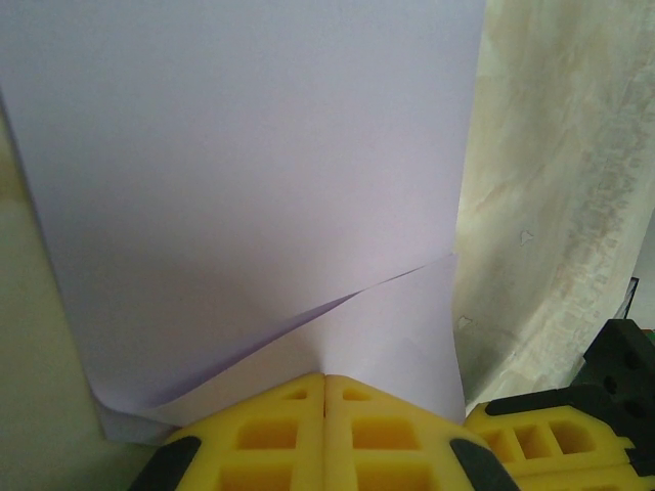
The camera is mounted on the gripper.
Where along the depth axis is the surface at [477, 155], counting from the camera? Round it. The surface at [477, 155] is at a depth of 12 centimeters.
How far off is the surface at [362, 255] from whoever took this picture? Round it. The z-distance from the camera to the surface at [362, 255] is 9 centimeters.
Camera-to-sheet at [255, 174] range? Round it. In this image, the depth of the sheet at [255, 174] is roughly 7 centimeters.
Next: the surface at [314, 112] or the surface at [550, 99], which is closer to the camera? The nearer to the camera, of the surface at [314, 112] and the surface at [550, 99], is the surface at [314, 112].
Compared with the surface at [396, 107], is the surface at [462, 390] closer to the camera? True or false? false
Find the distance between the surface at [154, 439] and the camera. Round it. The surface at [154, 439] sits 7 centimeters from the camera.
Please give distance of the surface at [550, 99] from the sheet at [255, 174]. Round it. The surface at [550, 99] and the sheet at [255, 174] sit about 13 centimeters from each other.
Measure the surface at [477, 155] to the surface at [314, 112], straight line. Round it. In the real scene, the surface at [477, 155] and the surface at [314, 112] are separated by 7 centimeters, point to point.
